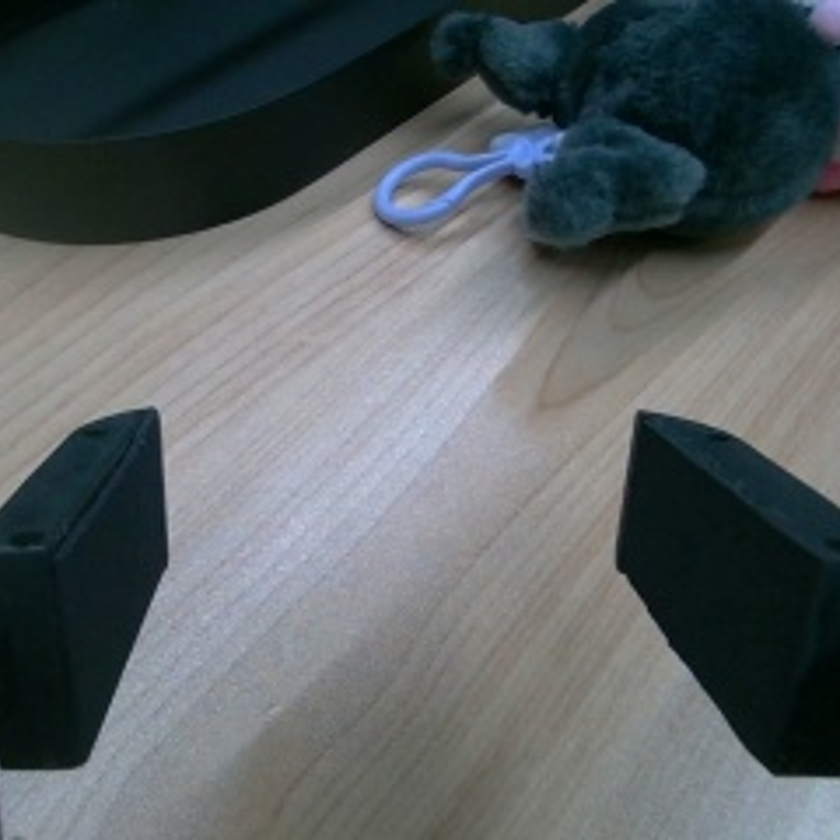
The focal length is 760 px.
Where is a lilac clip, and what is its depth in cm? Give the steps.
Pixel: (516, 159)
Edges: (380, 212), (552, 126)
Size in pixels = sqrt((552 - 380)^2 + (212 - 126)^2) = 192 px
Real size: about 5.0 cm
Distance = focal length * real size / size in pixels = 760 * 5.0 / 192 = 19.8 cm
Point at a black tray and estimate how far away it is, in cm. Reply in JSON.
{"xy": [57, 106], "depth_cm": 24.0}
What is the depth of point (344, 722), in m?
0.126
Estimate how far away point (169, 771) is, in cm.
12.2
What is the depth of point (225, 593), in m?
0.141
